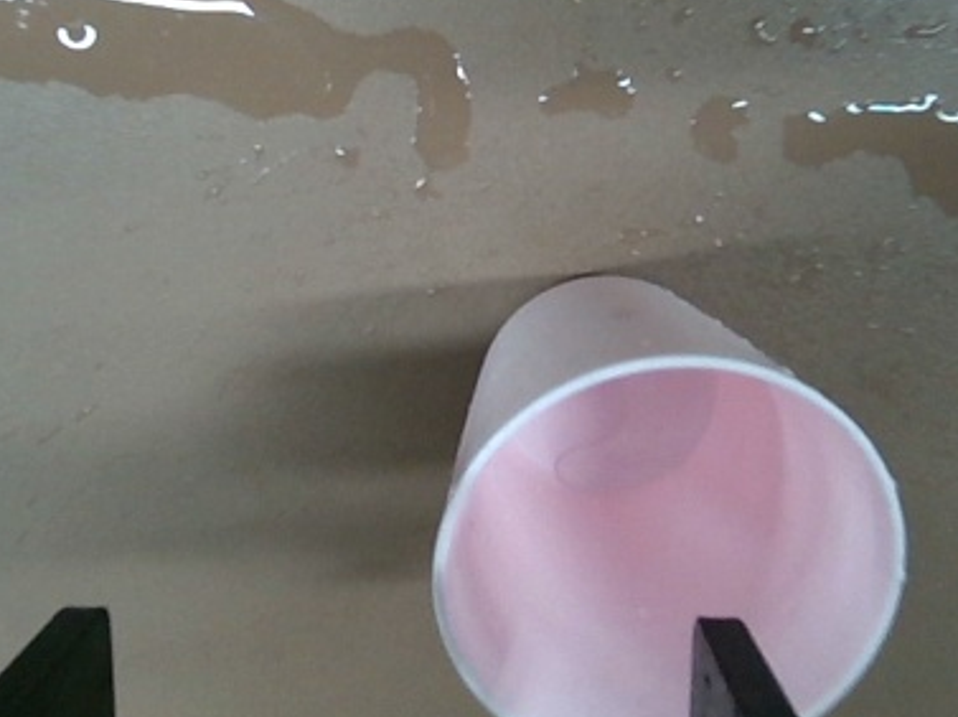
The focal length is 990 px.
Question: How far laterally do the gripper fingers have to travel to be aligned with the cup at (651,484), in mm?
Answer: 56 mm to the right.

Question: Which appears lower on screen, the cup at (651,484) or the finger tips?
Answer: The finger tips.

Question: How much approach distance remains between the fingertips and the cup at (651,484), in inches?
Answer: 3.1 in.

